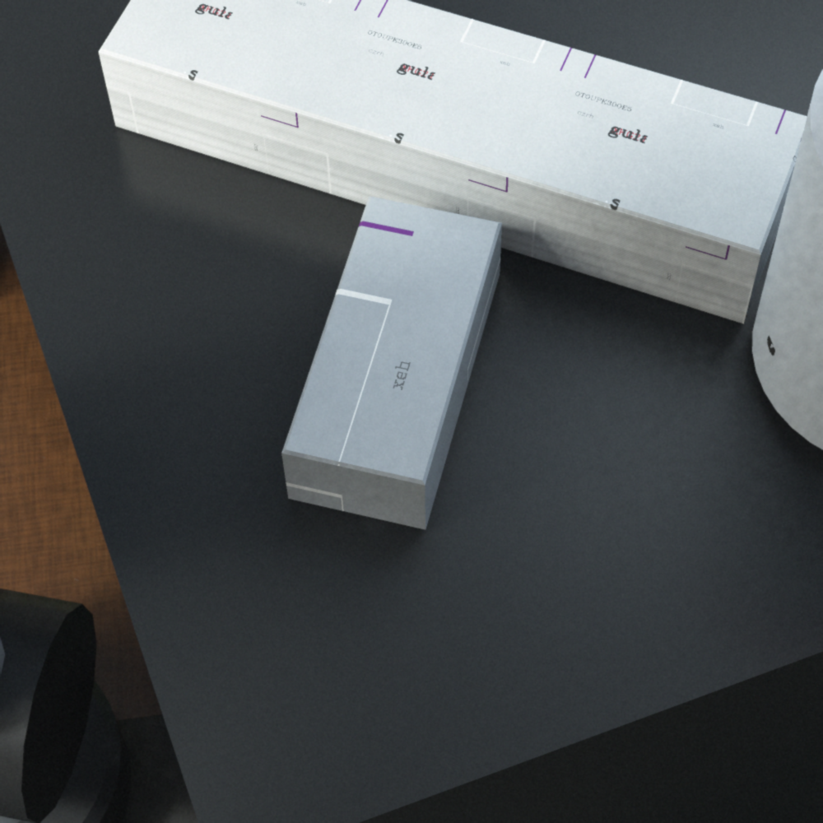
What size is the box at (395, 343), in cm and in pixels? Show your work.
True span ≈ 8.6 cm
Edges: (347, 511), (435, 210)
Span in pixels = √((435 − 347)² + (511 − 210)²) = 314 px
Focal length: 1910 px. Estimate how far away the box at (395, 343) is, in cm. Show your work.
Depth = focal length × true span ÷ span in pixels = 1910 × 8.6 ÷ 314 = 52.3 cm
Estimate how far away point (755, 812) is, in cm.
58.2
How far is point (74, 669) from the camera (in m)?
0.646
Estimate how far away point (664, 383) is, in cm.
51.8
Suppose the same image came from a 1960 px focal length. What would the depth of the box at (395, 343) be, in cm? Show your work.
Depth = focal length × true span ÷ span in pixels = 1960 × 8.6 ÷ 314 = 53.7 cm
